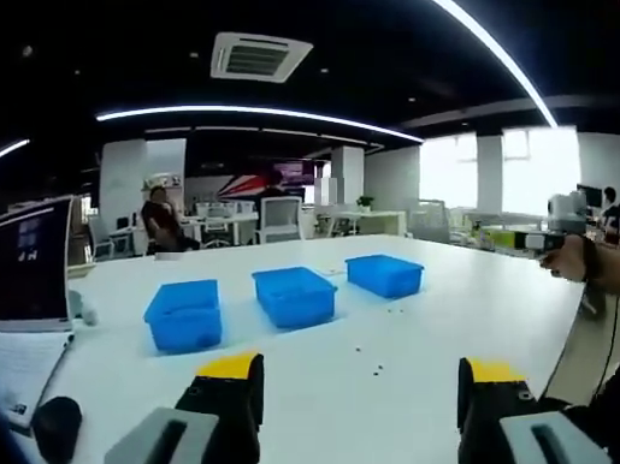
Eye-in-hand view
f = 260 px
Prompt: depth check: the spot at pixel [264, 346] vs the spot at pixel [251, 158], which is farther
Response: The spot at pixel [251, 158]

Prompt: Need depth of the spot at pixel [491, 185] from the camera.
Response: 3.79 m

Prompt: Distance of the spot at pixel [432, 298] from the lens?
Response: 0.46 m

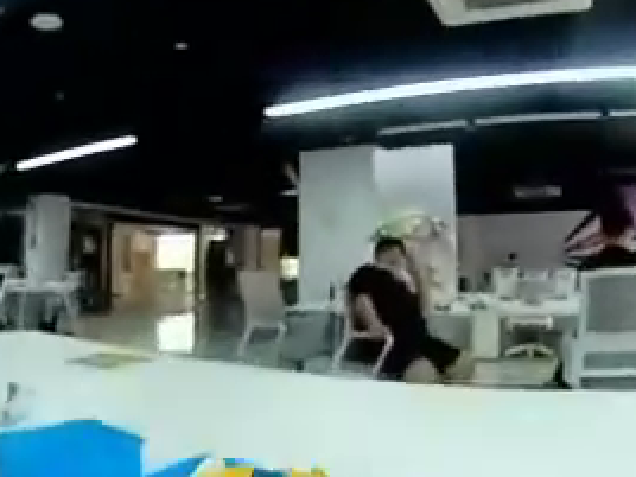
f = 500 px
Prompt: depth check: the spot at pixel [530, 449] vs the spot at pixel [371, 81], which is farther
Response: The spot at pixel [371, 81]

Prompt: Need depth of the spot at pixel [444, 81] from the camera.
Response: 3.37 m

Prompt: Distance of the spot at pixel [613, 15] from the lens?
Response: 2.41 m

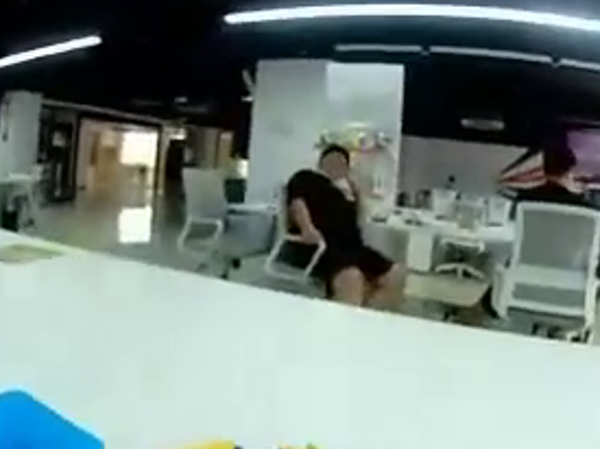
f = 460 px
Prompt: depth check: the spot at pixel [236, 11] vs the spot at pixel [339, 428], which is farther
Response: The spot at pixel [236, 11]

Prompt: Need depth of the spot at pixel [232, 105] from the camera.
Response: 4.20 m

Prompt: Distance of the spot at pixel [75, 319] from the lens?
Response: 0.67 m

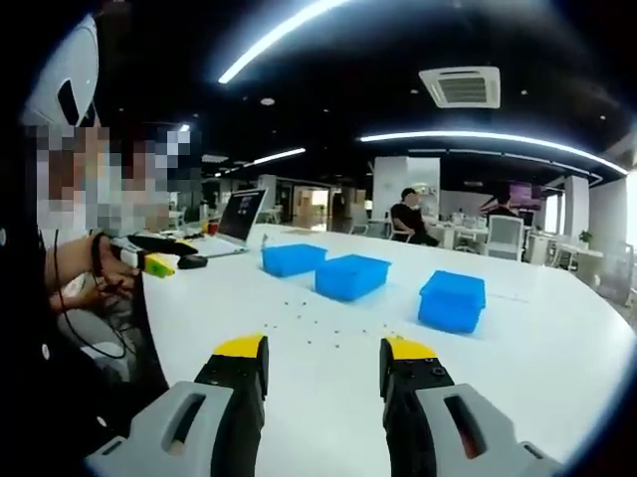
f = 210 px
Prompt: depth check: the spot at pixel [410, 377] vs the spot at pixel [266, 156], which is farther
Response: The spot at pixel [266, 156]

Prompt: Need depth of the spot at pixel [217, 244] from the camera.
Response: 0.83 m

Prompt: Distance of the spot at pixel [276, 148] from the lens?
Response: 4.58 m

